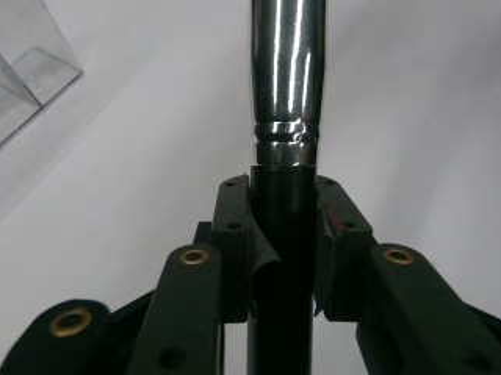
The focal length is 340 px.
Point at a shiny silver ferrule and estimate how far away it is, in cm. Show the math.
Location: (287, 19)
Endpoints: (252, 83), (321, 83)
Size in the image = 321 - 252 = 69 px
True size ≈ 1.8 cm
Depth = focal length × true size / size in the image = 340 × 1.8 / 69 = 8.9 cm
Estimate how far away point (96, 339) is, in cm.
5.5
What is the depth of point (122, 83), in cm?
24.8
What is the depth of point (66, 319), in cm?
6.0
